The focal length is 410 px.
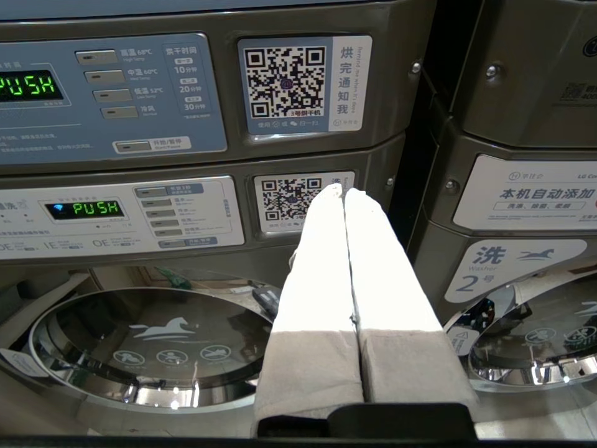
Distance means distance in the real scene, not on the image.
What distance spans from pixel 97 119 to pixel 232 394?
26.59 inches

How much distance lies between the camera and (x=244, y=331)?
0.67 m

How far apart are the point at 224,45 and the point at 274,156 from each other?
0.11 meters

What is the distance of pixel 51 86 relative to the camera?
30.9 cm

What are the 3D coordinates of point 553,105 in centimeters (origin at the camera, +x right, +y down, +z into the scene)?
(21.9, -10.2, 34.8)

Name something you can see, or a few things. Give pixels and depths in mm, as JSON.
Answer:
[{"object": "washer control panels", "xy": [81, 211], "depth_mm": 418}]

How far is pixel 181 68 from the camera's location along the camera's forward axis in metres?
0.30

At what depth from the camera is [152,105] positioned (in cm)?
32.7

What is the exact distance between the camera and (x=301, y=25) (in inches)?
11.50

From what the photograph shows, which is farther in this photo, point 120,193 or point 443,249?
point 443,249

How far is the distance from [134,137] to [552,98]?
35.5cm

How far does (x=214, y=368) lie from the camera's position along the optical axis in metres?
0.77

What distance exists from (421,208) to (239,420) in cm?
75.7

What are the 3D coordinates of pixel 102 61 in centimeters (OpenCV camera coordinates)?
(-14.0, -11.6, 29.7)

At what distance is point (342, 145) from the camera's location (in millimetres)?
381

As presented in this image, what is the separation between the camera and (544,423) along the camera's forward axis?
3.787ft

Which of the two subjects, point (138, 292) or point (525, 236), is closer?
point (525, 236)

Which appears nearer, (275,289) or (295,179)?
(295,179)
